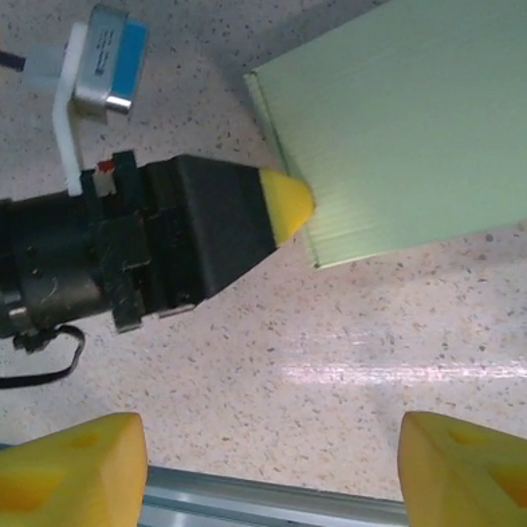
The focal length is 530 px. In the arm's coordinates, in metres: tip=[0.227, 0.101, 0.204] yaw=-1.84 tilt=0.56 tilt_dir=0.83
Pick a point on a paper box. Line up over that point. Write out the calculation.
Paper box: pixel (463, 105)
Spot straight below the gripper: (464, 238)
Gap right in the image ≈ 0.003 m
Gap up in the image ≈ 0.062 m
Image right, in the arm's axes = (cos(yaw), sin(yaw)) = (cos(-1.84), sin(-1.84)) = (-0.266, -0.964)
Image up, in the arm's axes = (-sin(yaw), cos(yaw)) = (0.964, -0.266)
Move = gap right · image right + gap up · image up = 0.003 · (-0.266, -0.964) + 0.062 · (0.964, -0.266) = (0.059, -0.019) m
New position = tip + move = (0.227, 0.101) + (0.059, -0.019) = (0.286, 0.082) m
Length of the move = √(0.059² + (-0.019)²) = 0.062 m
Already lined up (within 0.02 m)? 0.062 ≥ 0.02, so no
